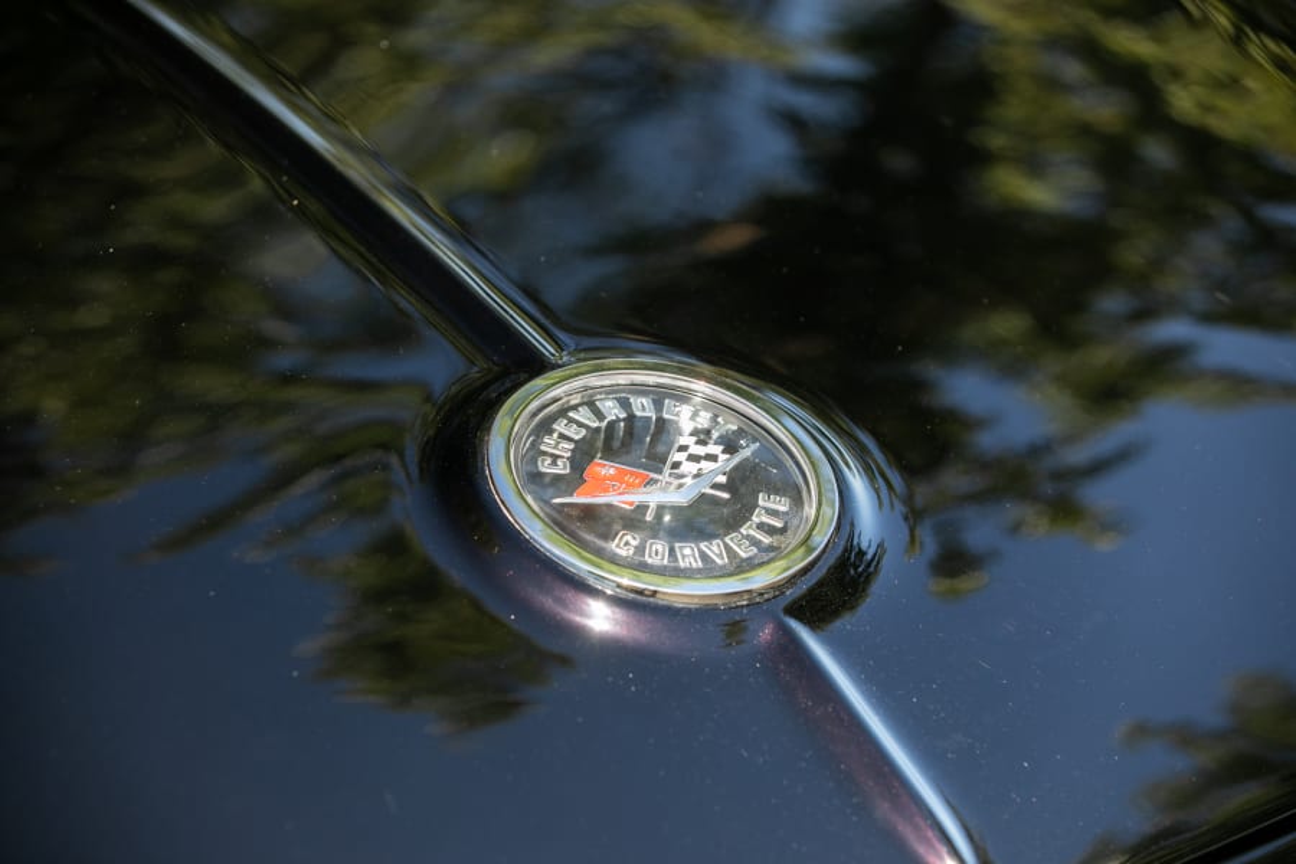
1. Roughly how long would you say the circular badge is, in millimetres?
98 mm.
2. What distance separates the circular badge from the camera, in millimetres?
691 mm.
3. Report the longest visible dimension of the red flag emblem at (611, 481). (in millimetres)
23 mm.
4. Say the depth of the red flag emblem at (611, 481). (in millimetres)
689 mm.
